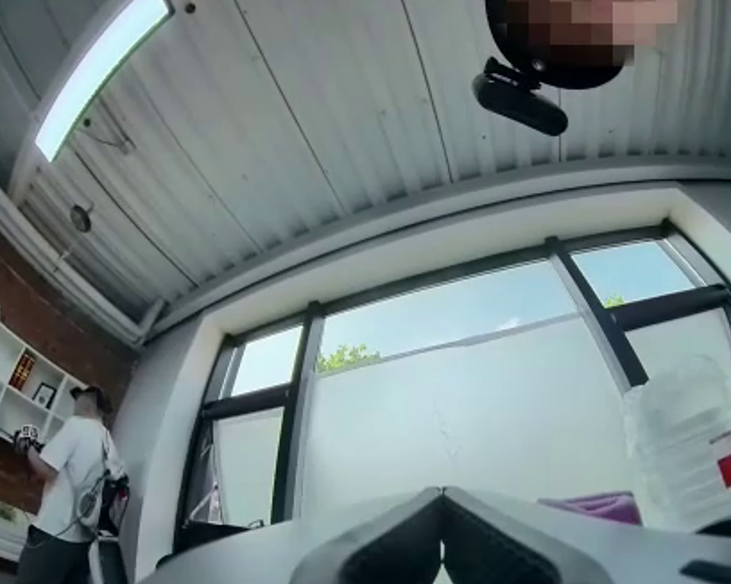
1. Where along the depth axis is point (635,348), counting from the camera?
The camera is separated from point (635,348) by 84.4 centimeters.
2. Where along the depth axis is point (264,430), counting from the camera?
The camera is separated from point (264,430) by 159.5 centimeters.
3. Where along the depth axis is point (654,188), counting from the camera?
The camera is separated from point (654,188) by 109.3 centimeters.
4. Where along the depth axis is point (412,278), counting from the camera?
The camera is separated from point (412,278) by 182.8 centimeters.
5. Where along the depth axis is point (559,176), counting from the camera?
The camera is separated from point (559,176) by 132.6 centimeters.
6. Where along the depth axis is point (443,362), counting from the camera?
The camera is separated from point (443,362) by 130.3 centimeters.
